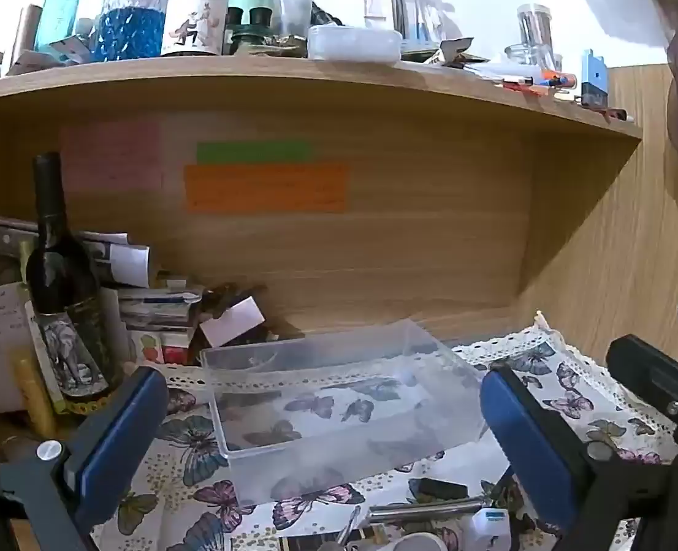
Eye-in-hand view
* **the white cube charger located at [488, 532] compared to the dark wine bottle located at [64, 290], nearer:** the white cube charger
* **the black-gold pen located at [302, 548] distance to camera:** 9 inches
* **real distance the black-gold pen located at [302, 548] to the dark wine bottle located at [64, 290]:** 11 inches
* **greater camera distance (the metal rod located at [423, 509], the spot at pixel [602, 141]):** the spot at pixel [602, 141]
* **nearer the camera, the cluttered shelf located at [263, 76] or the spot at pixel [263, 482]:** the cluttered shelf located at [263, 76]
